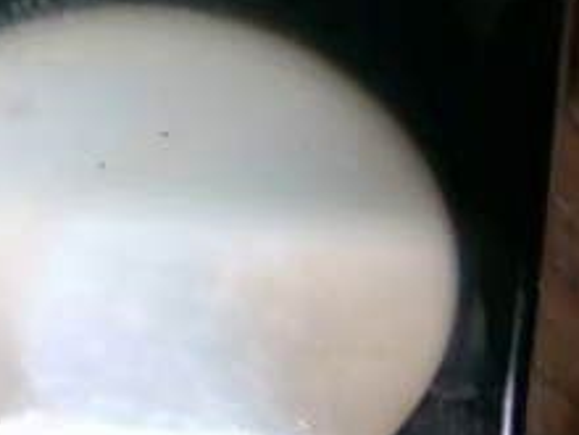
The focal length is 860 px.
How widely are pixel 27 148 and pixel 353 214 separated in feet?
0.088

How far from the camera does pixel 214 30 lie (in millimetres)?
64

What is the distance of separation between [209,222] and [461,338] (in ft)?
0.089

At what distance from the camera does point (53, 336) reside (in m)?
0.072

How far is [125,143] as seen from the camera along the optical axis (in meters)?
0.066

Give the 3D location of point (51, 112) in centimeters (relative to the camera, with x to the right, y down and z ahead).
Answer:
(-1.8, -0.8, 6.4)

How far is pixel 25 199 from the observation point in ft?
0.219

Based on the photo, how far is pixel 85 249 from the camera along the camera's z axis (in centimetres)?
6.9

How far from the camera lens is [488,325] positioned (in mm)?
81

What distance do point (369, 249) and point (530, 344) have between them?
2.3 cm

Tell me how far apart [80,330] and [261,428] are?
0.020 meters

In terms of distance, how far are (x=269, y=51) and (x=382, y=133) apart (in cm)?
1.1

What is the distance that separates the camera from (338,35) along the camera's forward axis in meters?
0.066

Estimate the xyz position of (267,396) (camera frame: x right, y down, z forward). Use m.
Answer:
(-0.002, 0.016, 0.078)

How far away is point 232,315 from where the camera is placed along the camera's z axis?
0.073 m

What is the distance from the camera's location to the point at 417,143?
70 mm

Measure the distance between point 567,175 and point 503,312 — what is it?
14 mm

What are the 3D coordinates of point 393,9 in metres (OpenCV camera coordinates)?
(0.008, -0.016, 0.066)
